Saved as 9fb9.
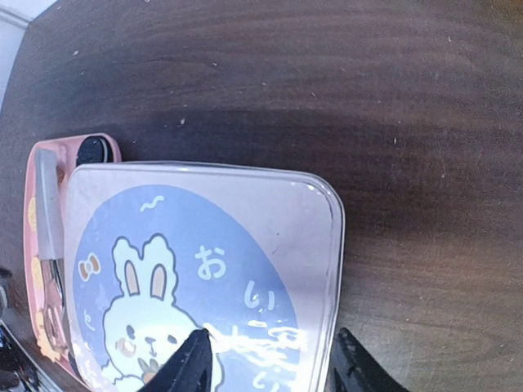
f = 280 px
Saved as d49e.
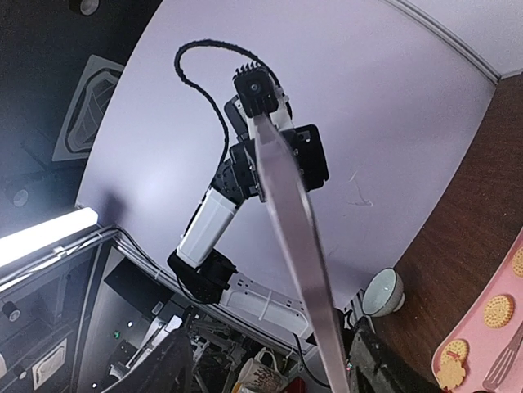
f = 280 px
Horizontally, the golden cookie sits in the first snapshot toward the left.
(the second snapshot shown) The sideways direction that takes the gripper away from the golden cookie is left.
